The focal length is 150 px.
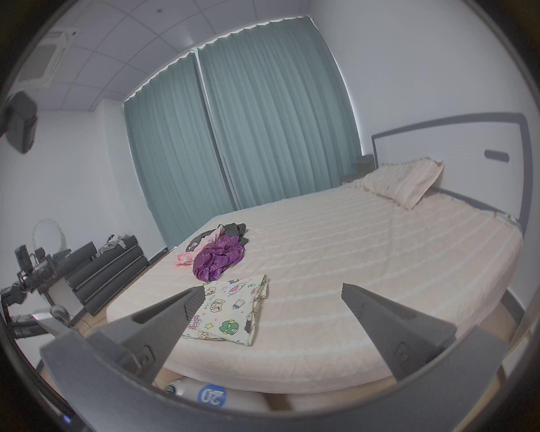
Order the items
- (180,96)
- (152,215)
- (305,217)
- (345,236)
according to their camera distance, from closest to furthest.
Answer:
(345,236) < (305,217) < (180,96) < (152,215)

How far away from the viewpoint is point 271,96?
143.1 centimetres

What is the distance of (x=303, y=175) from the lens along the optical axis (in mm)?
1729

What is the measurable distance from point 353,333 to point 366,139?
6.098 ft

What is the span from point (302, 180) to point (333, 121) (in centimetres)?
83.7

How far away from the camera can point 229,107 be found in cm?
150.3

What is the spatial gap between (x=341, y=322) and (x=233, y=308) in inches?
10.82

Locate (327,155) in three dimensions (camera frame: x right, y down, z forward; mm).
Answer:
(705, -749, 1641)

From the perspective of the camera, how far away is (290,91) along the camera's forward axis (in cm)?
139.4

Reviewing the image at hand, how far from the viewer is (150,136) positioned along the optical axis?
1.661m

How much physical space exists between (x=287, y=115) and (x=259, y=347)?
1943 mm

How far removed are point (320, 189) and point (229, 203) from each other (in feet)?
3.926

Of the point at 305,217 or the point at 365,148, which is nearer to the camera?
the point at 305,217

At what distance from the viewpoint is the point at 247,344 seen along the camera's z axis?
10.36 inches

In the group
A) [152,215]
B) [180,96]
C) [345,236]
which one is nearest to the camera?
[345,236]

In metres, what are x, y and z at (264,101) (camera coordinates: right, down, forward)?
(-0.066, -1.364, 1.460)

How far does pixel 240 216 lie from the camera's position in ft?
4.503

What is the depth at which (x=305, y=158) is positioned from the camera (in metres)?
1.659

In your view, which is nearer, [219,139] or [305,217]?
[305,217]

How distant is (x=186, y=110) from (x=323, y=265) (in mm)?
2311

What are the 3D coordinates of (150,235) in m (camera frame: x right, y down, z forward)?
(-1.945, 0.310, 1.955)

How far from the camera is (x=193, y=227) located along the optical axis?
2082 millimetres

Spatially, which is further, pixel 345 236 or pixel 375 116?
pixel 375 116
